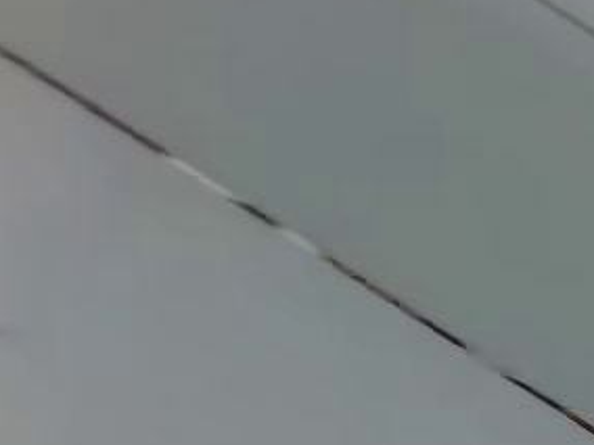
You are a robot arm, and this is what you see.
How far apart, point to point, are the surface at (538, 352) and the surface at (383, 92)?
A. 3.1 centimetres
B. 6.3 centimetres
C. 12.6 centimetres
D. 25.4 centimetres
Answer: D
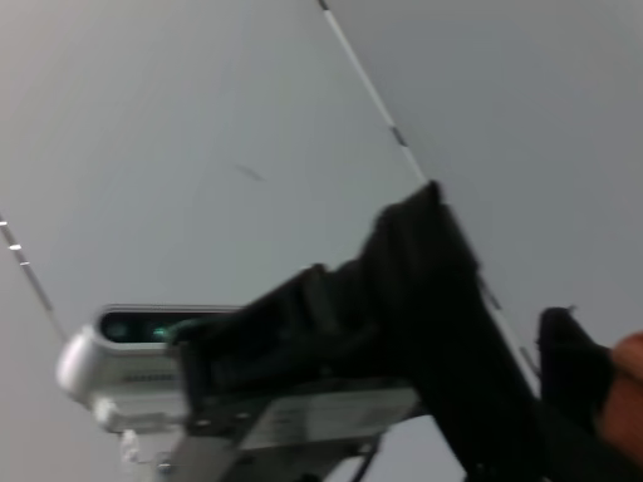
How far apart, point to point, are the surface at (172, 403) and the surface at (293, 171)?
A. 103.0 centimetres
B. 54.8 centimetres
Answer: B
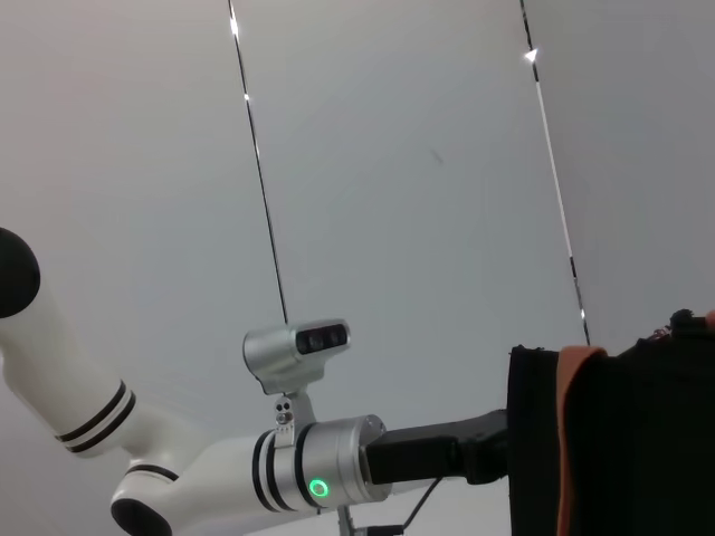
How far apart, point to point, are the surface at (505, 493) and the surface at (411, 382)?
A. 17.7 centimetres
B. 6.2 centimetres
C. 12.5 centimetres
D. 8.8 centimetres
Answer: A
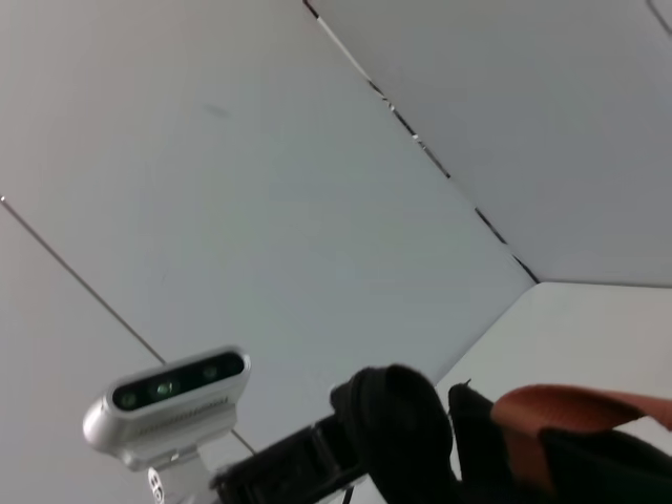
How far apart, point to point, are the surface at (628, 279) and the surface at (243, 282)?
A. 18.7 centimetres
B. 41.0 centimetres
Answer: B
